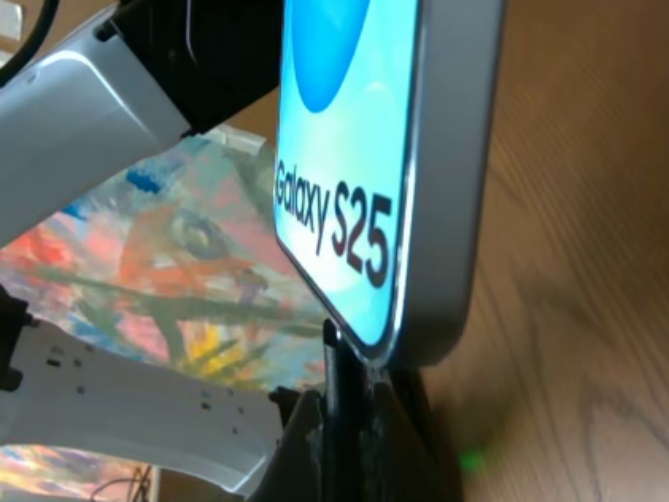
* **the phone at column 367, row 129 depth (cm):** 5
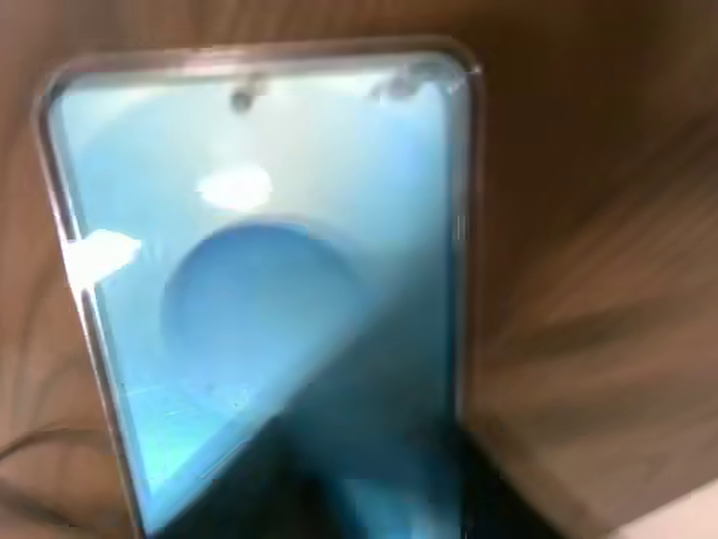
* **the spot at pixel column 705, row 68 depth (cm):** 19
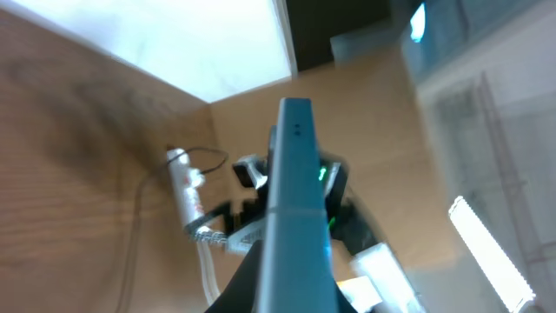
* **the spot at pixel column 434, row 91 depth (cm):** 259
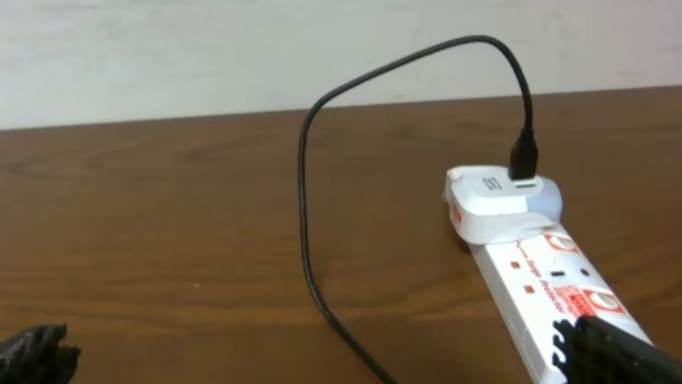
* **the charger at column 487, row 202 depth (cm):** 34
